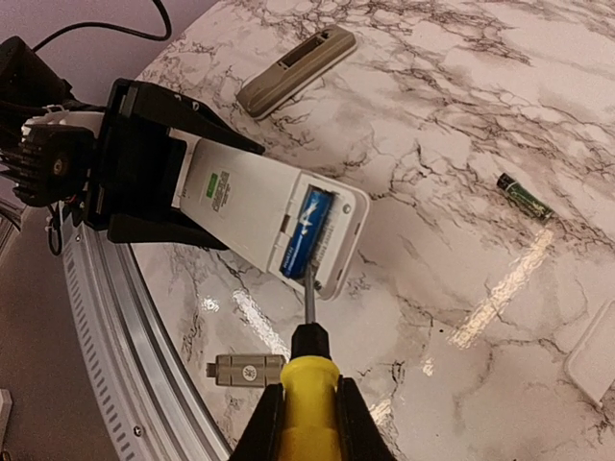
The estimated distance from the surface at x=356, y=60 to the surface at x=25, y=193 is eleven inches.
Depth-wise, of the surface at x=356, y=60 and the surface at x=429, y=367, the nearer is the surface at x=429, y=367.
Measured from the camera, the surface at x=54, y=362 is thirteen inches away.
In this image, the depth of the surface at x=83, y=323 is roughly thirteen inches.
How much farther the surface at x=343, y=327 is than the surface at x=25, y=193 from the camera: four inches.
